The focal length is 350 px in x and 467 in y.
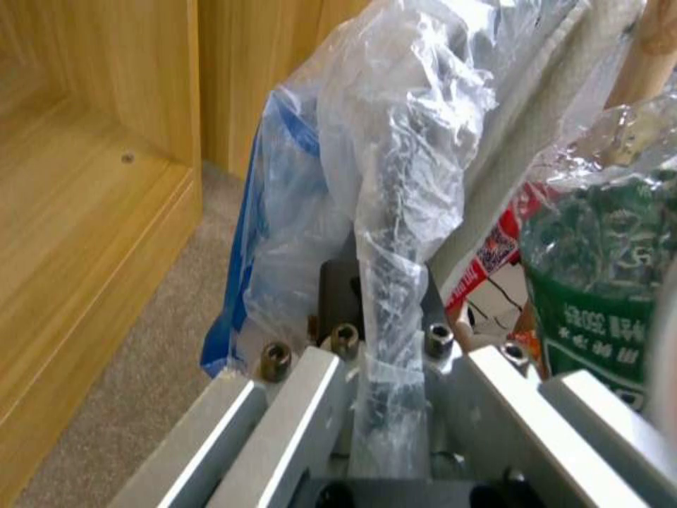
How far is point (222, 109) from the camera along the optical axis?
1.709ft

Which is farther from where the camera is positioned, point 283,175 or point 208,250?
point 208,250

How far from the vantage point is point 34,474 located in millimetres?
337

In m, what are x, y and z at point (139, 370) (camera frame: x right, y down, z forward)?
(-0.237, 0.101, 0.408)

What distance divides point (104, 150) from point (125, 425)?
254 mm

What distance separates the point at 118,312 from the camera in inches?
15.31

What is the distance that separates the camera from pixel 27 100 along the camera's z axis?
0.430m

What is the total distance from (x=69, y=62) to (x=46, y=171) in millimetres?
118

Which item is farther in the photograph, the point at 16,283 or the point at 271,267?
the point at 16,283

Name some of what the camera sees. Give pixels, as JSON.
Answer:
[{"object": "crinkly liner", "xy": [394, 212]}]

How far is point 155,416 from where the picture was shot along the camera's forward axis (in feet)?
1.285

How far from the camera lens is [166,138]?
1.460ft

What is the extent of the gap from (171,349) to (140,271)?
82 millimetres

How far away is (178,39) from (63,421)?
0.329 meters

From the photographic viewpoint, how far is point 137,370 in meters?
0.408

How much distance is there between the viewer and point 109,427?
373 millimetres

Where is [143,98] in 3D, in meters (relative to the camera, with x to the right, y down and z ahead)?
(-0.243, -0.151, 0.425)

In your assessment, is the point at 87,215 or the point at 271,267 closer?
the point at 271,267
